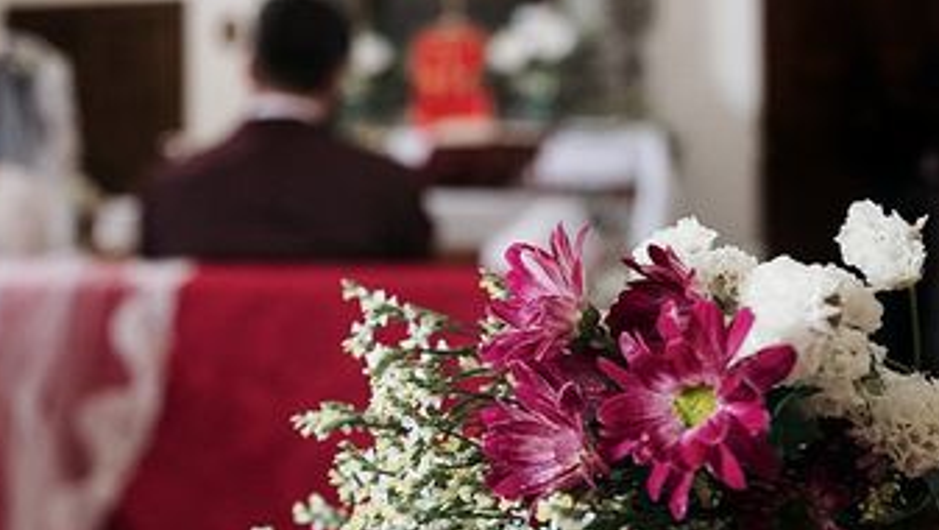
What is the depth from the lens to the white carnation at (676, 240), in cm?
94.1
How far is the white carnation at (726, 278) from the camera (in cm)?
92.5
